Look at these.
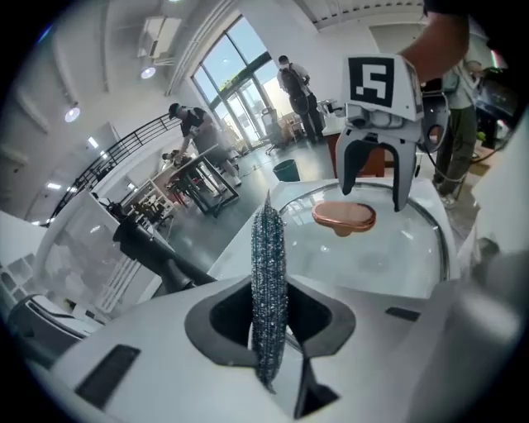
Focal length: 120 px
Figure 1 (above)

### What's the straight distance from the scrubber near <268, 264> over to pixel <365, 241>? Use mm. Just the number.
159

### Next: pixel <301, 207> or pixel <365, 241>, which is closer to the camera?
pixel <365, 241>

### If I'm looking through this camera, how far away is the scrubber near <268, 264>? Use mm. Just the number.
71

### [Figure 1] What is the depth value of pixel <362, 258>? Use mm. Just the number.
134

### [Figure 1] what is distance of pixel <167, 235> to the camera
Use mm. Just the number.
2310

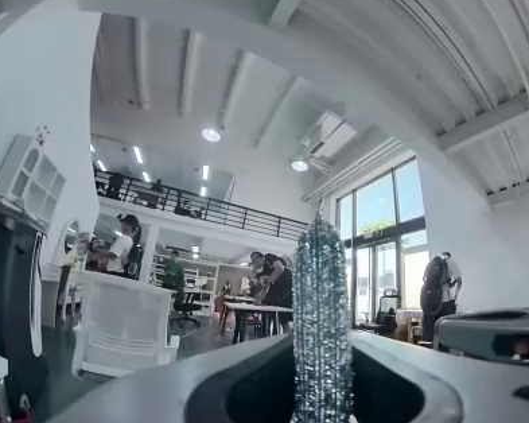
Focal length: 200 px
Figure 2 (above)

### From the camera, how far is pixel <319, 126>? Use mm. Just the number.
4820

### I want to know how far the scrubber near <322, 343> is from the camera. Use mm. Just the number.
66

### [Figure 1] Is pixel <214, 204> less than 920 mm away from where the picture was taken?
no

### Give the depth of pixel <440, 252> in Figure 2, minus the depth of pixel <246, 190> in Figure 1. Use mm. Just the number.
662

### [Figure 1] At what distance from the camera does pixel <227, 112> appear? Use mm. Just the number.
3773

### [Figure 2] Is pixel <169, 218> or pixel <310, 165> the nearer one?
pixel <169, 218>

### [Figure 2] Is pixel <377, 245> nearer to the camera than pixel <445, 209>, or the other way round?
pixel <445, 209>

